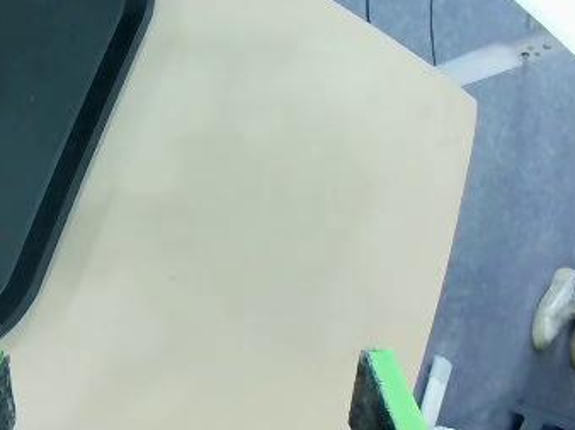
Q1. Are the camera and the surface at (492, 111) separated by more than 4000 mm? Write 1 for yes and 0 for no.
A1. 0

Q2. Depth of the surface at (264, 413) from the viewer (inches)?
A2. 13.7

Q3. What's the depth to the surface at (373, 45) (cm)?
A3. 41.3

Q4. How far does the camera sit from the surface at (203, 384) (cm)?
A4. 33.0

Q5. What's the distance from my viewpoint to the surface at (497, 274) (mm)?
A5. 1703

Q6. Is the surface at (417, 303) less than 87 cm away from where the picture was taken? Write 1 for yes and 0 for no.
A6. 1

